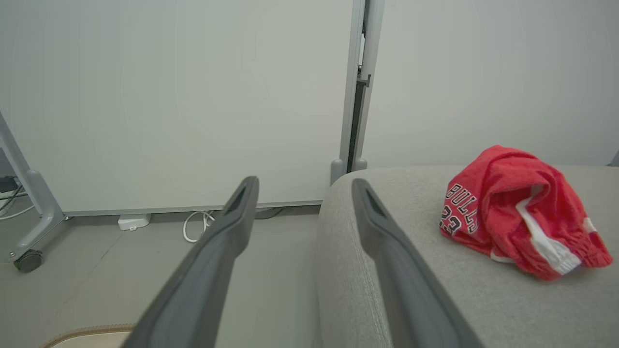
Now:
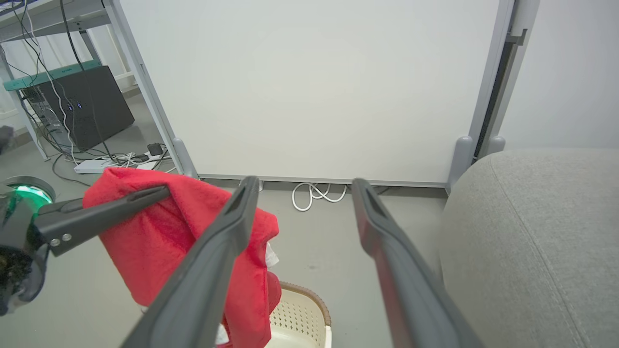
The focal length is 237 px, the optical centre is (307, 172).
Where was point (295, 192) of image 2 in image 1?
[187, 223]
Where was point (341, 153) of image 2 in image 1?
[231, 179]
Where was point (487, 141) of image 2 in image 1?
[354, 163]
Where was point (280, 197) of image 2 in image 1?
[170, 230]
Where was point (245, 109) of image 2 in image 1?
[119, 136]
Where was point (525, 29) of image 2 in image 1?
[369, 74]
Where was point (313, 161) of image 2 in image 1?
[203, 188]
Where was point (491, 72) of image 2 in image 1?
[349, 107]
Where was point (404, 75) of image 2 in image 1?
[281, 107]
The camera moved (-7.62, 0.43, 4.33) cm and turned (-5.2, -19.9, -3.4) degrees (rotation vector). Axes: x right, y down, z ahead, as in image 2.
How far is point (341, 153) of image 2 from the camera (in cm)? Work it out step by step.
Same point in image 1: (231, 179)
Lens distortion: small
Without the rotation = (231, 179) rotated by (5.2, 19.9, 3.4) degrees = (316, 156)
Shift in x = 316 - 341 = -25 px
Pixels from centre = 316 - 307 = 9 px
Depth = (focal length · move right - pixels from centre · move ahead) / shift = (237 · (-7.62) - 9 · 4.33) / (-25) = (-1805.94 - 38.97) / (-25) = -1844.91 / (-25) = 73.8 cm
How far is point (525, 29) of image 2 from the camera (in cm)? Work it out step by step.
Same point in image 1: (369, 74)
Lens distortion: too large to triangulate
Depth ≈ 46.8 cm
